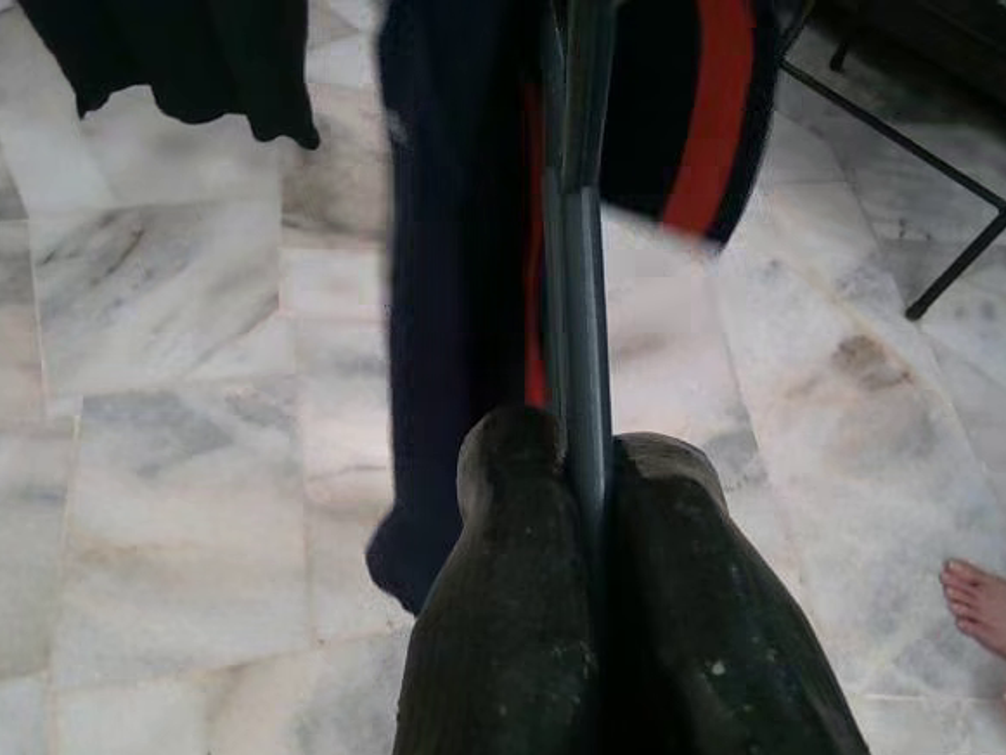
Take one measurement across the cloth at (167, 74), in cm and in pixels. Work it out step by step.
True size ≈ 30.5 cm
Edge pixels: (64, 74), (302, 74)
Size in the image = 302 − 64 = 238 px
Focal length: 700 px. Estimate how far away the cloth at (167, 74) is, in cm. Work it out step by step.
Distance from the camera = focal length × true size ÷ size in the image = 700 × 30.5 ÷ 238 = 89.7 cm
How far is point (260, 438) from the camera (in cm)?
87.2
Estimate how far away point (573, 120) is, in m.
0.080
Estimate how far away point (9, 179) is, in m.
1.003
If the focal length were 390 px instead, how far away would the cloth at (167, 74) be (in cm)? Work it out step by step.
Distance from the camera = focal length × true size ÷ size in the image = 390 × 30.5 ÷ 238 = 50.0 cm
